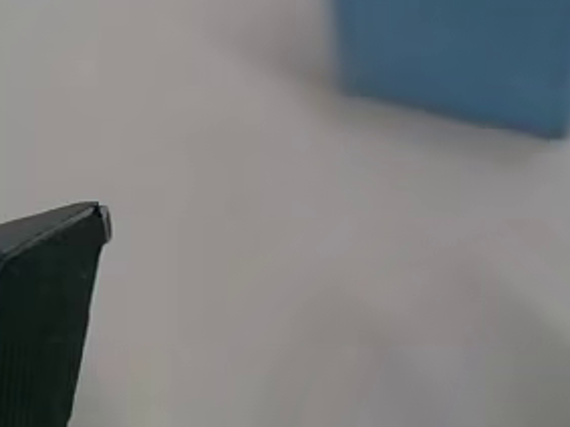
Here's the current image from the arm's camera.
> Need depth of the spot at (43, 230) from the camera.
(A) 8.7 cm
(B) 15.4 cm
A
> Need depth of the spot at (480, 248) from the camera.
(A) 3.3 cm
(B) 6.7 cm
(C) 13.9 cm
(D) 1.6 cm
C
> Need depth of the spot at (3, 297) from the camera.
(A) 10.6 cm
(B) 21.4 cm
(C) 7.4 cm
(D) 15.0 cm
C
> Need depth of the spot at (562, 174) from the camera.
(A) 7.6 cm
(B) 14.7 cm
B
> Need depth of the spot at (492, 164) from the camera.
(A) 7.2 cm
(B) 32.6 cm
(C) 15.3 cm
C
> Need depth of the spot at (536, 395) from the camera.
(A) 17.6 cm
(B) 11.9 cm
B
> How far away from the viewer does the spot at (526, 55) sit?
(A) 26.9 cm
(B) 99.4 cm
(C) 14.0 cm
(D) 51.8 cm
C
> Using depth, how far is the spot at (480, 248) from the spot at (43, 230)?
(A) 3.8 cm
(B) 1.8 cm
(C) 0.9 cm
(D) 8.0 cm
D
